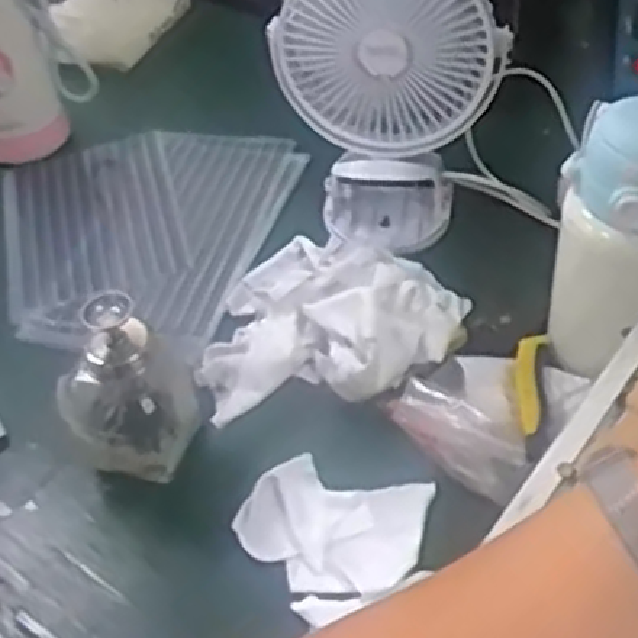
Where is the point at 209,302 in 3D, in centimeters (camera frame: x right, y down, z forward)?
(-7.5, -1.2, 70.8)

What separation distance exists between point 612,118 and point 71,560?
1.247 ft

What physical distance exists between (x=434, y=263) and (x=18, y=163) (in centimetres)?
36.6

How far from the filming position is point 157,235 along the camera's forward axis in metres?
0.79

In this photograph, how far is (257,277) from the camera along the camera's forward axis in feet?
2.37

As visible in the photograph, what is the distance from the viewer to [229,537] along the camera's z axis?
580mm

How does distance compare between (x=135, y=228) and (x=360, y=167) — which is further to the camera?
(x=135, y=228)

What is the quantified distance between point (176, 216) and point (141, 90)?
0.21 meters

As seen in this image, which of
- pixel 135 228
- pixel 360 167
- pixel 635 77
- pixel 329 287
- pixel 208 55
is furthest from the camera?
pixel 208 55

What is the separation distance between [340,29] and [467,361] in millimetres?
245

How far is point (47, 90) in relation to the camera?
80.9cm

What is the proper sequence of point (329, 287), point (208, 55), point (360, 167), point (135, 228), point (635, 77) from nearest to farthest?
1. point (635, 77)
2. point (329, 287)
3. point (360, 167)
4. point (135, 228)
5. point (208, 55)

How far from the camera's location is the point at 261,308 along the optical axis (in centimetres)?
68.9

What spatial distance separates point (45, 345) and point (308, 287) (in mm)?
189

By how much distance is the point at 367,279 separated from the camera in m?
0.63

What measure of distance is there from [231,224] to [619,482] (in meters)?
0.51

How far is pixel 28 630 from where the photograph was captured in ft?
1.81

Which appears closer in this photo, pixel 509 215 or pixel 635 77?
pixel 635 77

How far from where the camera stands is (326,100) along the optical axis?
72.0 centimetres

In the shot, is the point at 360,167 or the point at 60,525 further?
the point at 360,167

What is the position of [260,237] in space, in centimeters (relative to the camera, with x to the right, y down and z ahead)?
(-4.3, -6.1, 74.9)

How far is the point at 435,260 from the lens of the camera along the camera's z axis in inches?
27.81

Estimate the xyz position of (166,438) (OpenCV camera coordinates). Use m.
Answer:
(-0.089, 0.069, 0.606)
